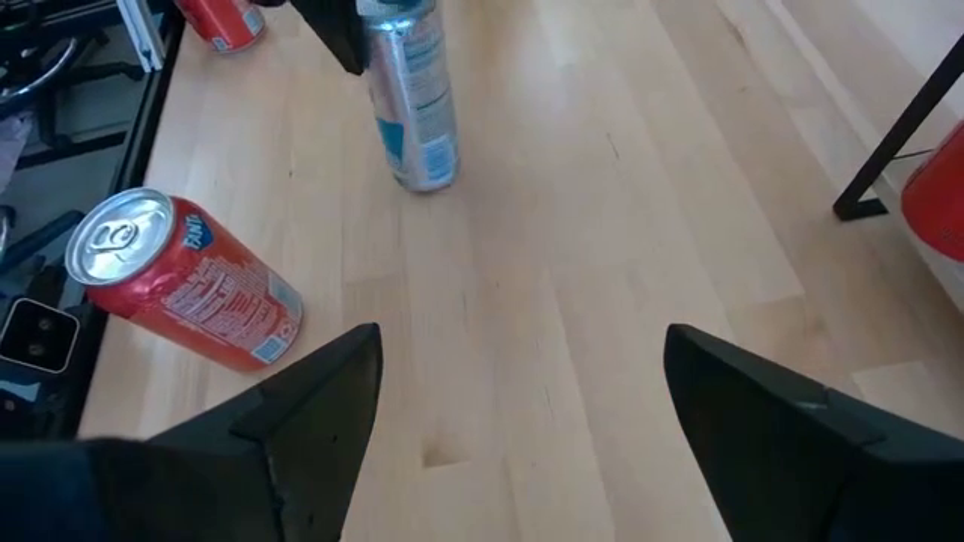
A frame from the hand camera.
Relative to the gripper, the can seen at (166, 270) is on the left.
